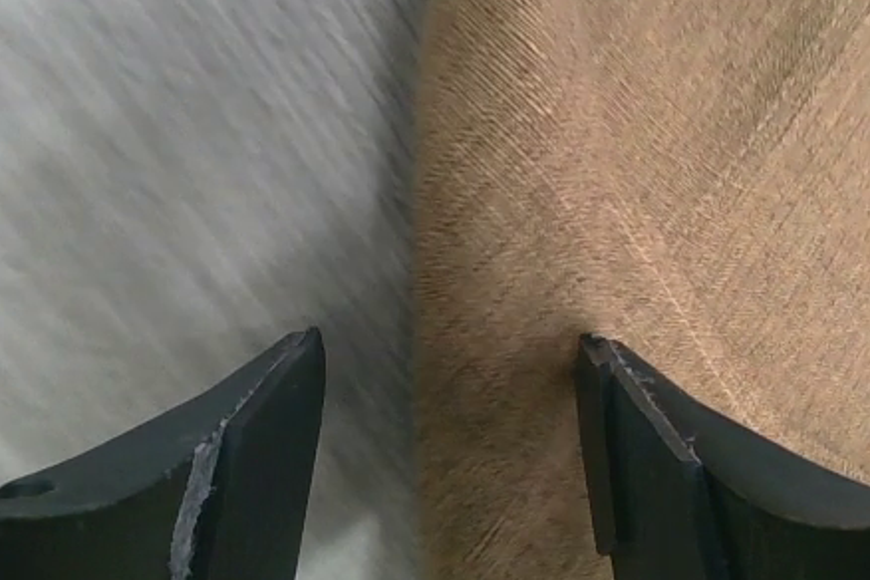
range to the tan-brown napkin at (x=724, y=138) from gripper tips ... 3.8 in
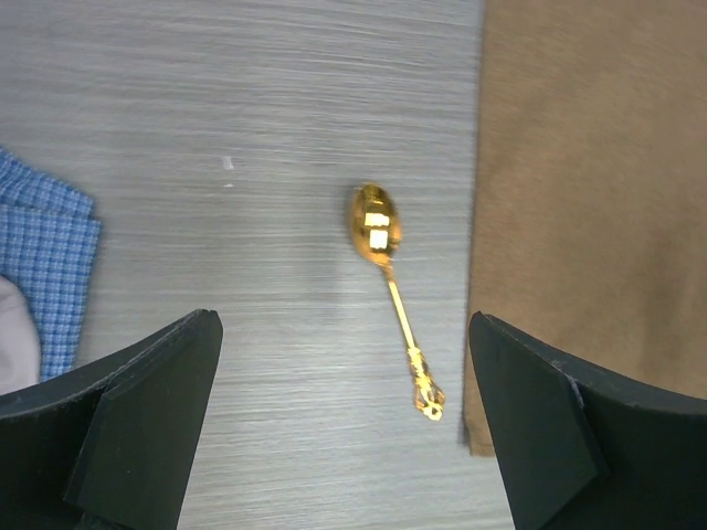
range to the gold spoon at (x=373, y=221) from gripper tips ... 7.5 in
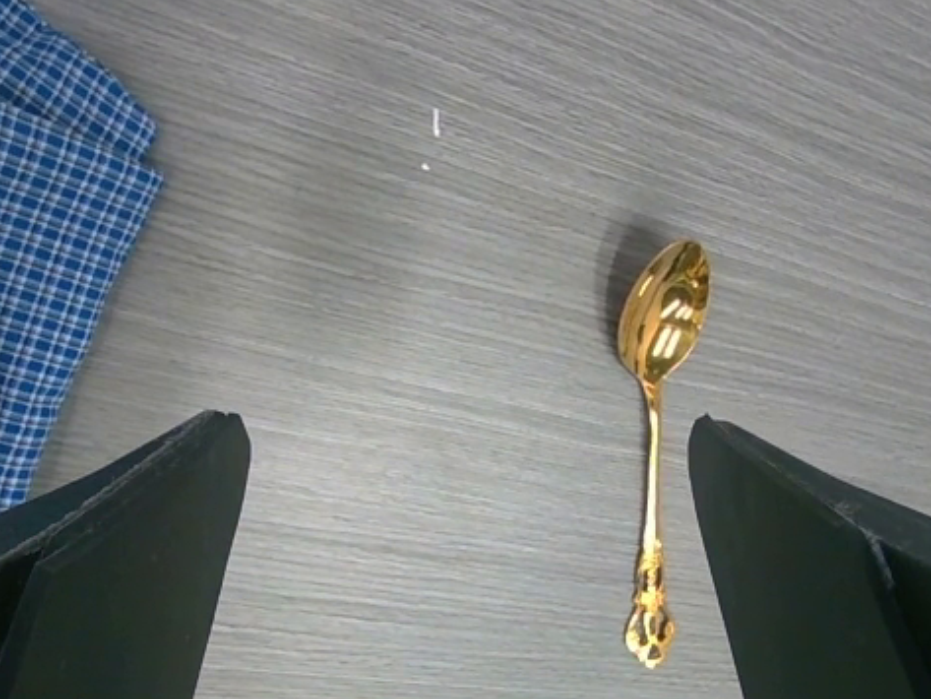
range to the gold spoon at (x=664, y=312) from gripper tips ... 7.3 in
